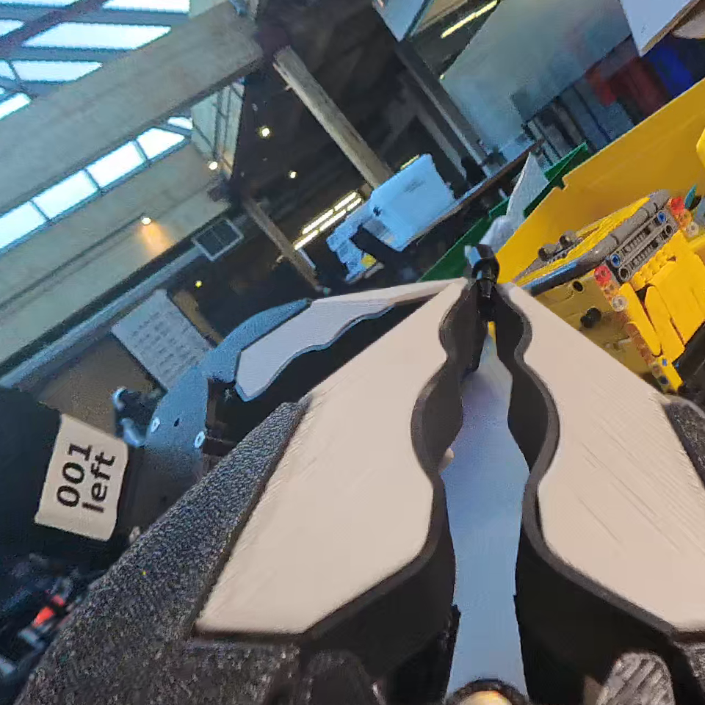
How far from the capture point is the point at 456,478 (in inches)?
17.86

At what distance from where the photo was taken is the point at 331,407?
0.319 ft

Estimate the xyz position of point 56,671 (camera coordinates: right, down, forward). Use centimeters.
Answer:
(-2.8, 3.2, 6.9)

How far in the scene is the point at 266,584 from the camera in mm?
72

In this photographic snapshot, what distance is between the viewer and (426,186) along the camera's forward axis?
14.466 feet

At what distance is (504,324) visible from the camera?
0.402 ft

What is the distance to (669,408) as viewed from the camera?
3.32 inches

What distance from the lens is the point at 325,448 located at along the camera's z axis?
90mm

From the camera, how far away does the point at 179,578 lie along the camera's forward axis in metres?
0.075

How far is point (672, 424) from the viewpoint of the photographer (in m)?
0.081
